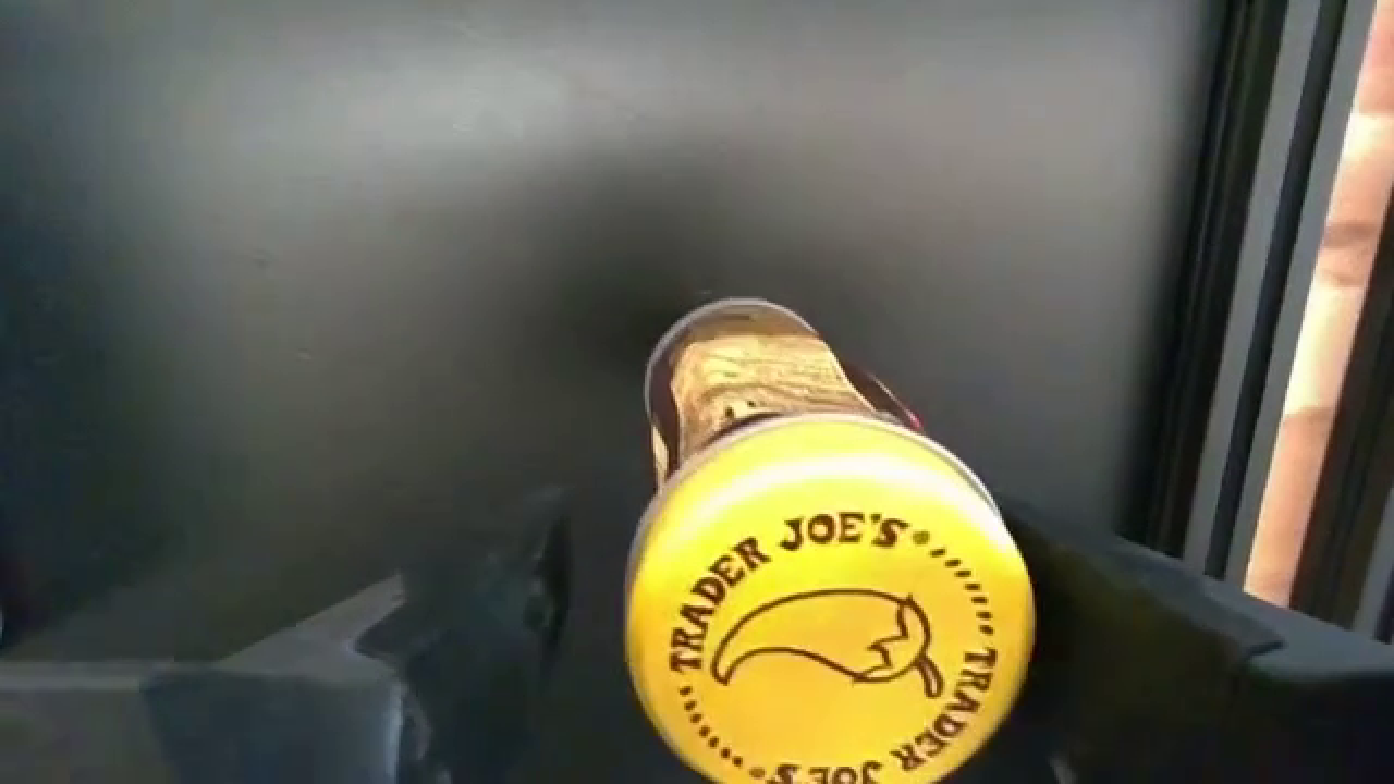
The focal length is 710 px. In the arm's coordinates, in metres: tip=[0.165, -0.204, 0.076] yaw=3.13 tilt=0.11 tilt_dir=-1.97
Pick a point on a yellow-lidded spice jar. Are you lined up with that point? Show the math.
Yellow-lidded spice jar: at (828, 621)
Spot straight below the gripper: (772, 514)
Offset right in the picture ≈ 0.001 m
Offset up in the picture ≈ 0.003 m
Picture right, in the arm's axes = (cos(yaw), sin(yaw)) = (cos(3.13), sin(3.13)) = (-1.000, 0.012)
Picture up, in the arm's axes = (-sin(yaw), cos(yaw)) = (-0.012, -1.000)
Move = offset right × picture right + offset up × picture up = 0.001 × (-1.000, 0.012) + 0.003 × (-0.012, -1.000) = (-0.001, -0.003) m
Target = tip + move = (0.165, -0.204) + (-0.001, -0.003) = (0.164, -0.207) m
Distance to move = √((-0.001)² + (-0.003)²) = 0.003 m
Lined up (within 0.02 m)? 0.003 < 0.02, so yes
